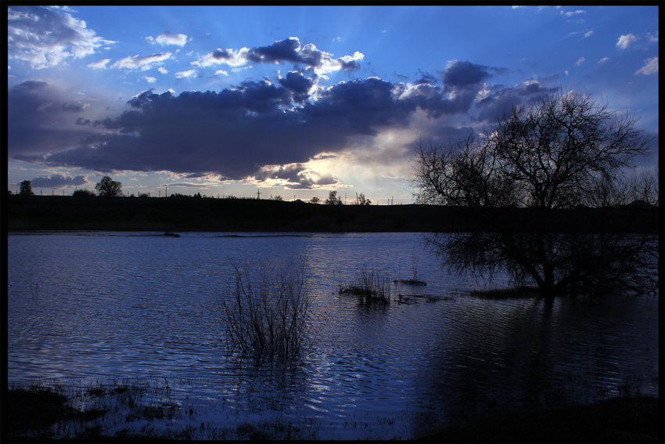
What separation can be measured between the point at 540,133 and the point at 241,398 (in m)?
14.8

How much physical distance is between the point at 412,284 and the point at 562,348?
415 inches

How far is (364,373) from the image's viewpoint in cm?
870

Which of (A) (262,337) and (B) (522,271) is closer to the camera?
(A) (262,337)

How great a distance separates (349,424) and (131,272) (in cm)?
2103

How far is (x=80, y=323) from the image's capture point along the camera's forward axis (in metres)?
12.7

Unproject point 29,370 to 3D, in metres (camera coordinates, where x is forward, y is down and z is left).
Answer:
(8.48, 2.89, 5.90)

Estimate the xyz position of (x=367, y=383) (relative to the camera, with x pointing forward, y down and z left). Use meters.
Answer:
(8.12, 3.01, -0.65)

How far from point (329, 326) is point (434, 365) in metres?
4.08

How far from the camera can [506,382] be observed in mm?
8070

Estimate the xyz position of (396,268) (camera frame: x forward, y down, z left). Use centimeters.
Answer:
(2719, 293, -398)

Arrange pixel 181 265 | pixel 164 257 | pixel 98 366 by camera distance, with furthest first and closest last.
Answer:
1. pixel 164 257
2. pixel 181 265
3. pixel 98 366

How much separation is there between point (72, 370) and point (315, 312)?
290 inches

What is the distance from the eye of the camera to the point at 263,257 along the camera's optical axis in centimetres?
3244

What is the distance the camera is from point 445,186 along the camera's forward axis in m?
17.4

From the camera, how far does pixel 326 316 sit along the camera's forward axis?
13.9m

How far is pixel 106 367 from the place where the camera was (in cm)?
877

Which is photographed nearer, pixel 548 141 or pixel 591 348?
pixel 591 348

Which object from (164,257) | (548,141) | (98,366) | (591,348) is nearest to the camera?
(98,366)

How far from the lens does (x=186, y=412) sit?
652cm

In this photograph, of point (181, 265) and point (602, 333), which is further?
point (181, 265)

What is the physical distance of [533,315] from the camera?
14594 mm

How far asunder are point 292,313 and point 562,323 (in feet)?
27.0
